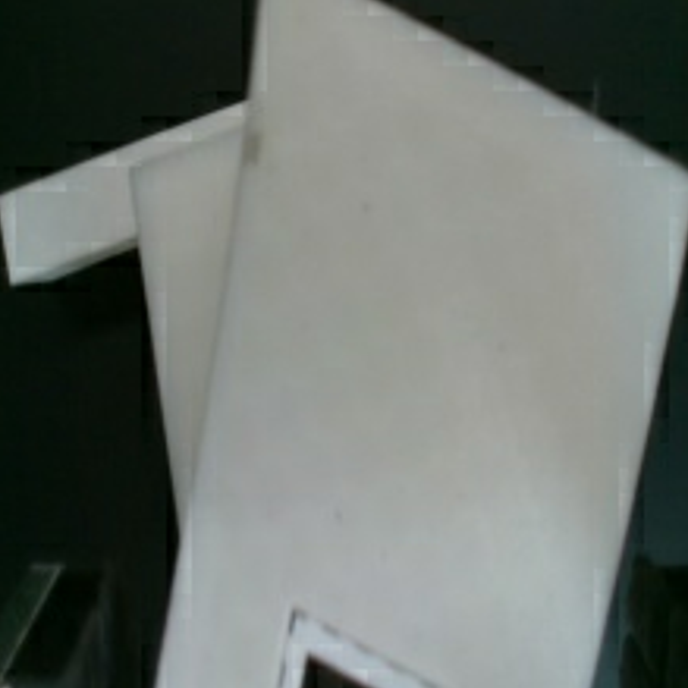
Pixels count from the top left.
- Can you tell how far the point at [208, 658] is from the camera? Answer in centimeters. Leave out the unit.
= 7.1
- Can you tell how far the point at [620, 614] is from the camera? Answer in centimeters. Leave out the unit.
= 24.1
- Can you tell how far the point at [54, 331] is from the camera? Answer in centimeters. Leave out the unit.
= 22.7
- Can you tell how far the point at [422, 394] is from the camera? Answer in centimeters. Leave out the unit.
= 6.9
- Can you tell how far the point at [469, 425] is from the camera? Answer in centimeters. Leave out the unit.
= 7.0
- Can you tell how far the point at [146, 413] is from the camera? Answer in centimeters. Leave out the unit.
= 22.9
